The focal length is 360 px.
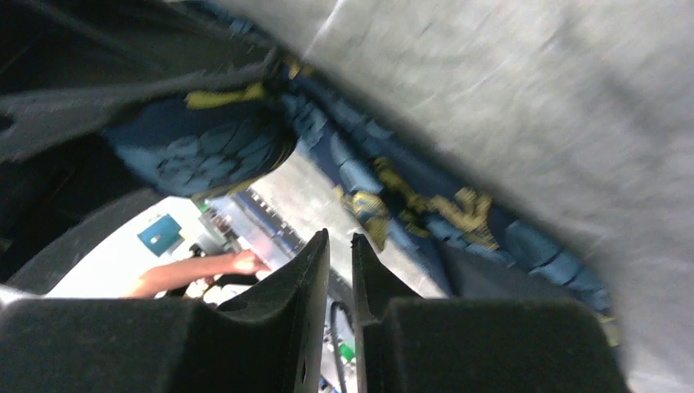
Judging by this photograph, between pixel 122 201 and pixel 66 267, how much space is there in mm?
39

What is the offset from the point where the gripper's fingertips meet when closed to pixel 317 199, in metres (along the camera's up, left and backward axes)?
(0.016, 0.017, -0.076)

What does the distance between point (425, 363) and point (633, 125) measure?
0.202 feet

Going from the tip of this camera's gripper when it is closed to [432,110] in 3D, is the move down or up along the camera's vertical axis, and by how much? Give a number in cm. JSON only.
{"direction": "up", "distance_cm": 4.2}

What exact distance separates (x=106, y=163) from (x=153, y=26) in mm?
55

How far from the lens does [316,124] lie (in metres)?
0.131

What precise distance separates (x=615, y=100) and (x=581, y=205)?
0.095ft

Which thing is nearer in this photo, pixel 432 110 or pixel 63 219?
pixel 432 110

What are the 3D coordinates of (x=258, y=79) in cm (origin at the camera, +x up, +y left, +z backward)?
(4.0, 3.3, -12.1)

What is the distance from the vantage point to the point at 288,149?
147 millimetres

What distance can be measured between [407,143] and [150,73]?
0.083m

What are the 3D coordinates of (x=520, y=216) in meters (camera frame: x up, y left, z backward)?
(-0.006, -0.048, -0.101)

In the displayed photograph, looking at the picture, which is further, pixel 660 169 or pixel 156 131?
pixel 156 131

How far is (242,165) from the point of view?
0.131 meters

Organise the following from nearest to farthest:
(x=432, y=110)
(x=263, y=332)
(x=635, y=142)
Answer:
(x=263, y=332), (x=635, y=142), (x=432, y=110)

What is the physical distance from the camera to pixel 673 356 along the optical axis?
0.094m

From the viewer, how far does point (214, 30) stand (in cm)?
12.2

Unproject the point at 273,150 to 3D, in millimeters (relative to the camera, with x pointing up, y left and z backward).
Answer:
(17, 31, -138)

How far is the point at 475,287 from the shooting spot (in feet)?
0.453

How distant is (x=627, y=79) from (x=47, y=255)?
183mm

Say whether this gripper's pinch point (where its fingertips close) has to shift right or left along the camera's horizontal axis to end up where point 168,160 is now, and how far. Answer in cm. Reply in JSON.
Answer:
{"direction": "left", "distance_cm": 5.7}

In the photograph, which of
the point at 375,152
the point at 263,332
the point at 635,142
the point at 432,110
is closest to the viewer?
the point at 263,332

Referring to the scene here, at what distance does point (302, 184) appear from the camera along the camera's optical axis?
0.742ft

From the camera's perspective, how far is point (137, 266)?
8.258 ft

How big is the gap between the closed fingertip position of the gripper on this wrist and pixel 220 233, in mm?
978

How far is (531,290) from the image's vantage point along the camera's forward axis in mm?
114
